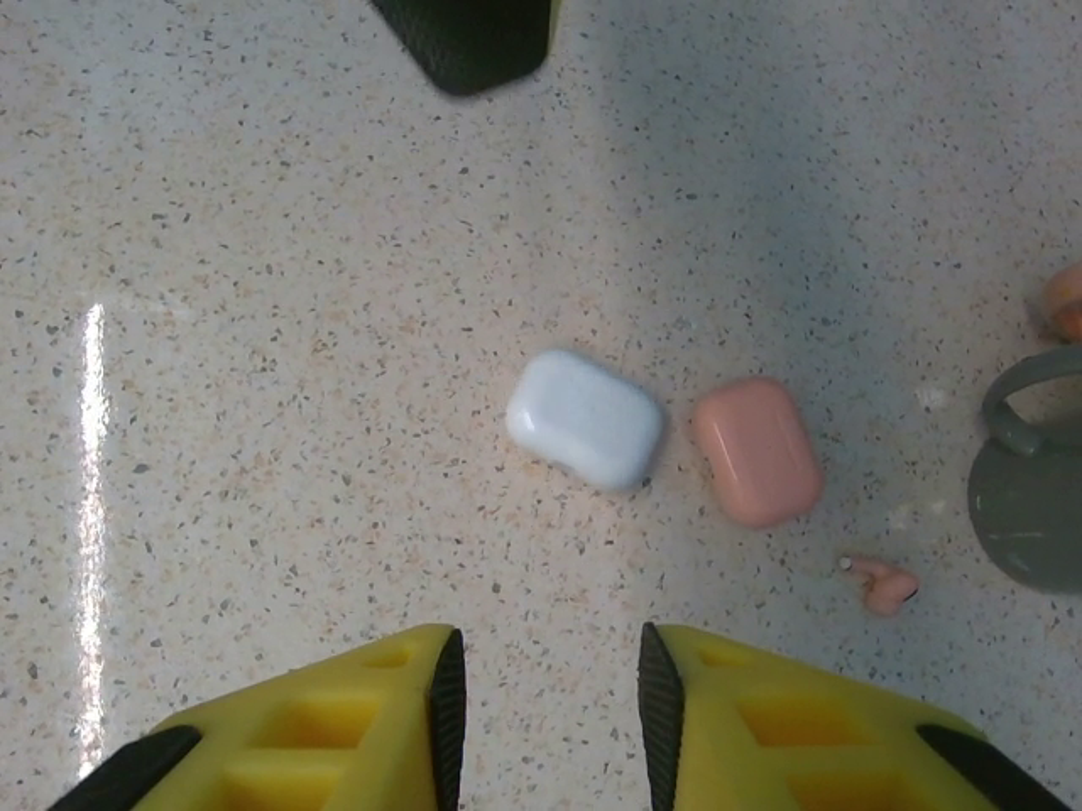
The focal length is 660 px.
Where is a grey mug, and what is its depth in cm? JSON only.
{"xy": [1028, 490], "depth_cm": 26.9}
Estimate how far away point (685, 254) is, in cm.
30.0
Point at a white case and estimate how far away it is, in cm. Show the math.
Pixel: (585, 419)
Edges: (518, 382), (655, 456)
Apparent span = sqrt((655 - 518)^2 + (456 - 382)^2) = 156 px
Real span: about 6.4 cm
Distance from the camera = focal length * real span / apparent span = 660 * 6.4 / 156 = 27.1 cm
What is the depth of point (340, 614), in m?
0.241
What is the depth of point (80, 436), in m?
0.238
